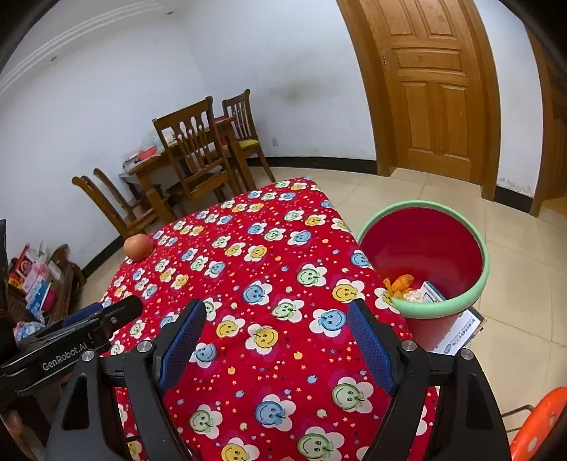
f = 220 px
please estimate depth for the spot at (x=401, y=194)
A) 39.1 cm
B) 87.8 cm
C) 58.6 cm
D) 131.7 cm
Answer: D) 131.7 cm
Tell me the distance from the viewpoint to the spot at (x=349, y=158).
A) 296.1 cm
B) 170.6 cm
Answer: B) 170.6 cm
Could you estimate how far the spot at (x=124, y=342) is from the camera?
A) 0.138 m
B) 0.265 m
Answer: B) 0.265 m
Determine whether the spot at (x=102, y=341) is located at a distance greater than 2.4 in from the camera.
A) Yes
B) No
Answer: A) Yes
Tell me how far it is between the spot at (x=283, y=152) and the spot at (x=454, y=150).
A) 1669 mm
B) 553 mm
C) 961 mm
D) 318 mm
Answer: A) 1669 mm
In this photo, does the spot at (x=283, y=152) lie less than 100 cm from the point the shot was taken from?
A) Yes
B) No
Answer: B) No
